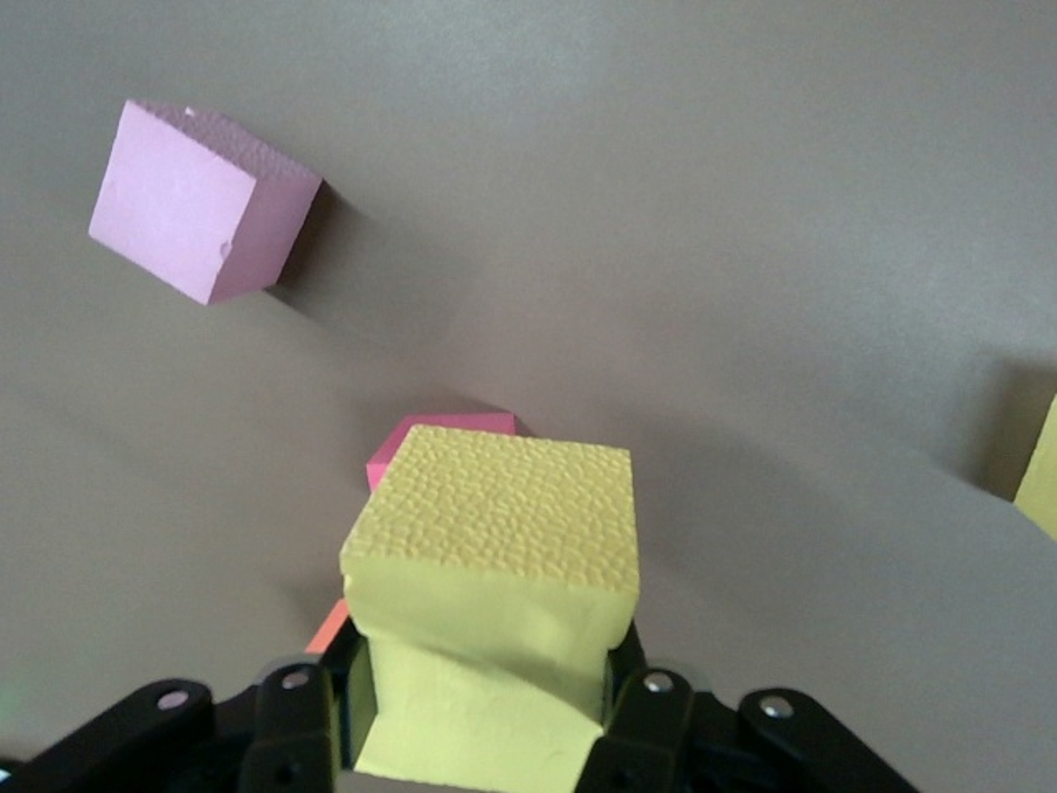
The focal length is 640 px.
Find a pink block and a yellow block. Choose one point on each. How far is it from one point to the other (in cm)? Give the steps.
Pink block: pixel (203, 205), depth ~ 26.2 cm
Yellow block: pixel (489, 554), depth ~ 12.3 cm
Offset across the image ~ 16.9 cm
Depth offset = 26.2 - 12.3 = 13.9 cm
Total distance = sqrt(offset across the image**2 + depth offset**2) = sqrt(16.9**2 + 13.9**2) = 21.9 cm
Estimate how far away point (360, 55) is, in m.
0.287
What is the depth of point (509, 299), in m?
0.317
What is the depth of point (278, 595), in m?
0.405
